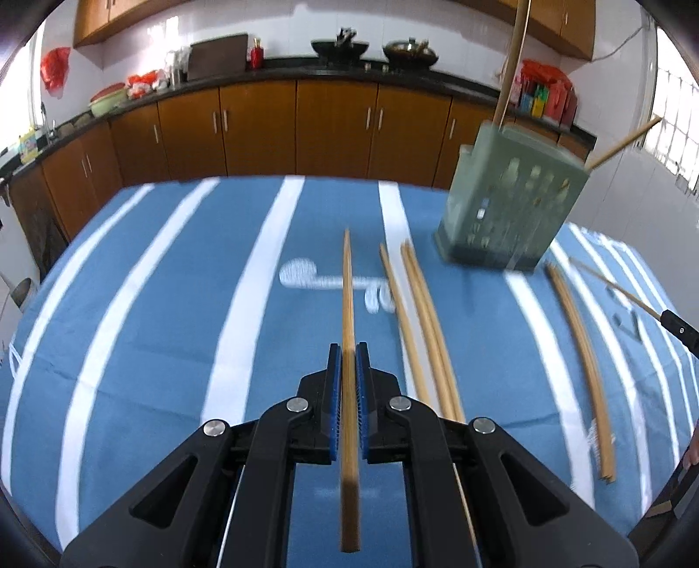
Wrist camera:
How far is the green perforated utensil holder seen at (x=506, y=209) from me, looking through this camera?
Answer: 21.2 centimetres.
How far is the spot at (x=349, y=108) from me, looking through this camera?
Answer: 107.9 centimetres.
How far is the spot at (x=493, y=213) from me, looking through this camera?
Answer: 21.7 centimetres.
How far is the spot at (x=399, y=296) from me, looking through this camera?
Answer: 22.0 centimetres.
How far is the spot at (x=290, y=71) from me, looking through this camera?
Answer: 94.6 centimetres.
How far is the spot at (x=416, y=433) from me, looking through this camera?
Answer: 6.3 centimetres.
